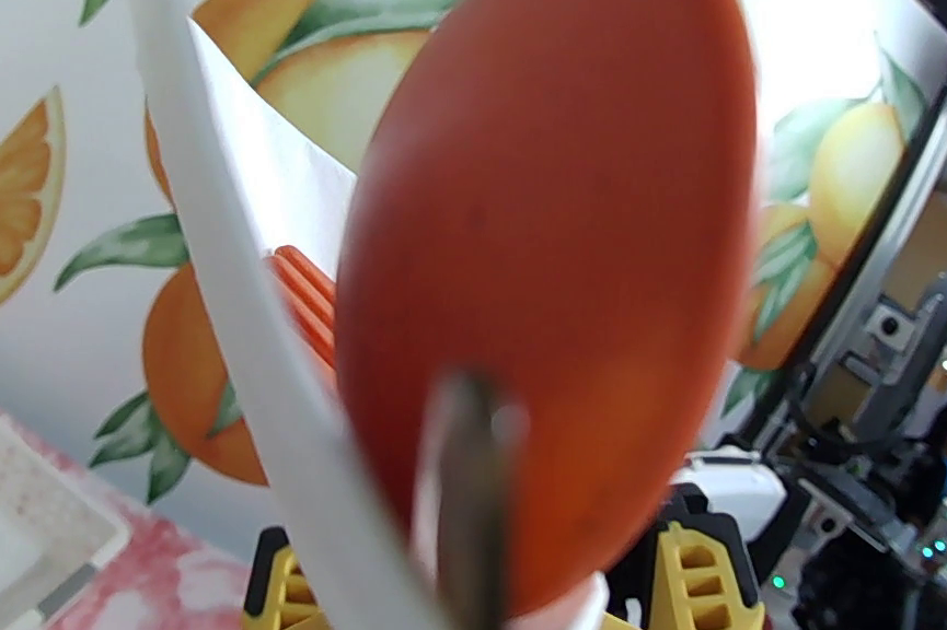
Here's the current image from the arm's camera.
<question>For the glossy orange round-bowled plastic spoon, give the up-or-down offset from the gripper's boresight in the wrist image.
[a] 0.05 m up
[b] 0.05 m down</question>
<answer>[a]</answer>
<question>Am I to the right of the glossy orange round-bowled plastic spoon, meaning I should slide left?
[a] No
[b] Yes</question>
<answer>[a]</answer>
